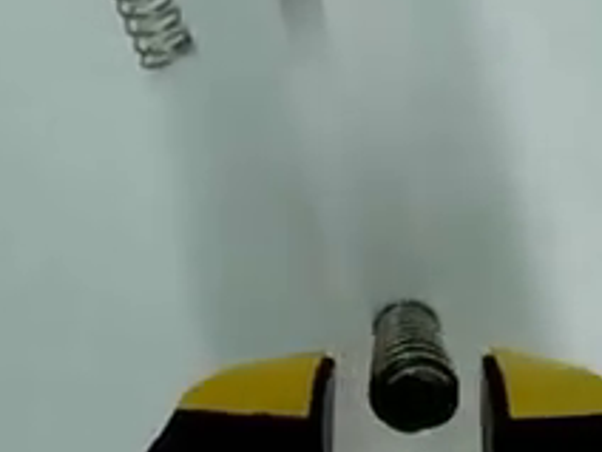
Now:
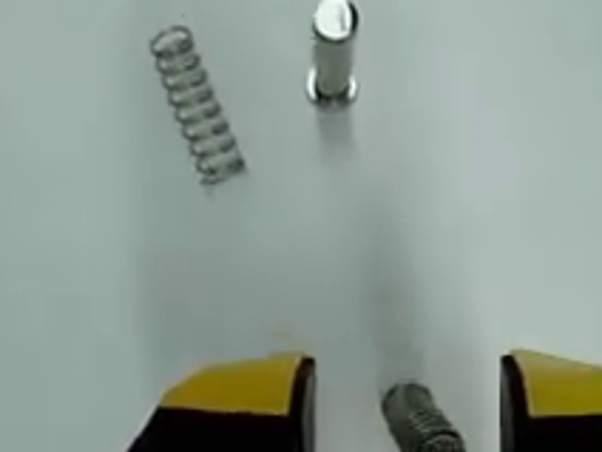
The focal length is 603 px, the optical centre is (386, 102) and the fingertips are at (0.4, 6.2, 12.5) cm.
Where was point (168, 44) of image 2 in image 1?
out of view
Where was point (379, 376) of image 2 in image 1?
[367, 295]
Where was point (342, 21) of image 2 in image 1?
out of view
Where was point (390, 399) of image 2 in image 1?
[382, 320]
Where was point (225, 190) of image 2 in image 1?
[171, 73]
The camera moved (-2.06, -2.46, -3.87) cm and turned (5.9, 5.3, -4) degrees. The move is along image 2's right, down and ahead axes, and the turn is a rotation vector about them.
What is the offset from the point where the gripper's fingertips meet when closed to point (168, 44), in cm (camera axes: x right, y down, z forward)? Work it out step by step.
Same point in image 1: out of view, so can't triangulate
Depth ≈ 20.2 cm
Right of the camera ≈ -7.6 cm
Down from the camera ≈ -2.1 cm
From the fingertips = (right, down, depth) - fingertips = (-7.6, -2.1, 20.2) - (0.4, 6.2, 12.5) = (-8.0, -8.3, 7.7) cm
If I closed now, would that point be between the fingertips? no
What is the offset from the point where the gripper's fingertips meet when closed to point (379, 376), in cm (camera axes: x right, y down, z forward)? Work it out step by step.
Same point in image 1: (367, 295)
Lens distortion: large, but it has little effect on this depth
With the camera's turn undone = (367, 295) rotated by (-5.9, -5.3, 4) degrees = (293, 364)
Parallax in x = 293 - 379 = -86 px
Pixels from centre = 293 - 386 = -93 px
Depth = (focal length · move right - pixels from centre · move ahead) / parallax = (603 · (-2.06) - (-93) · (-3.87)) / (-86) = (-1242.18 - 359.91) / (-86) = -1602.09 / (-86) = 18.6 cm
Right of the camera ≈ -0.2 cm
Down from the camera ≈ 9.1 cm
From the fingertips = (right, down, depth) - fingertips = (-0.2, 9.1, 18.6) - (0.4, 6.2, 12.5) = (-0.6, 2.9, 6.1) cm
If I closed now, would that point be between the fingertips? no
